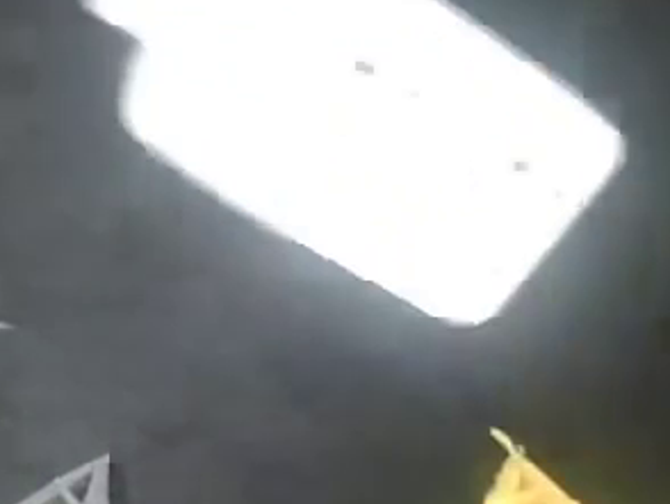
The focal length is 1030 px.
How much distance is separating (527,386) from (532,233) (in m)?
0.026

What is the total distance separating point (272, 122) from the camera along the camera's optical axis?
0.456 feet

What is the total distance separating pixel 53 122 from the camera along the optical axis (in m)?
0.135

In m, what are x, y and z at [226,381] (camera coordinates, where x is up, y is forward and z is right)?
(-0.020, 0.156, -0.016)

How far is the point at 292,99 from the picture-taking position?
138 millimetres

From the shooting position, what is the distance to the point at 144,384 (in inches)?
6.07

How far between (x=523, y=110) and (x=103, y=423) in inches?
3.00

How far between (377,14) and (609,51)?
1.21 inches

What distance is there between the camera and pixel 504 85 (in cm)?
14.1

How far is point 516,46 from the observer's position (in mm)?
139

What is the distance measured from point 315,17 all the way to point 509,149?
3.2cm

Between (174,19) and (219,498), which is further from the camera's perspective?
(219,498)

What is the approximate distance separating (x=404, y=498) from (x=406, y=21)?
7.7cm

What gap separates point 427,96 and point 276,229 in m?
0.027

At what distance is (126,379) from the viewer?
0.153 m

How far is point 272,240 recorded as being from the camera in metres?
0.147

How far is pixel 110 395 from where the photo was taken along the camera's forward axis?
15.4 centimetres

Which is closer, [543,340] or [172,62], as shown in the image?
[172,62]

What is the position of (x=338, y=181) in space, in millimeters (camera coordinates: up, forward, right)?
(10, 144, 0)

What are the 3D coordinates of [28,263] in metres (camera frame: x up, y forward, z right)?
(-0.001, 0.143, -0.043)
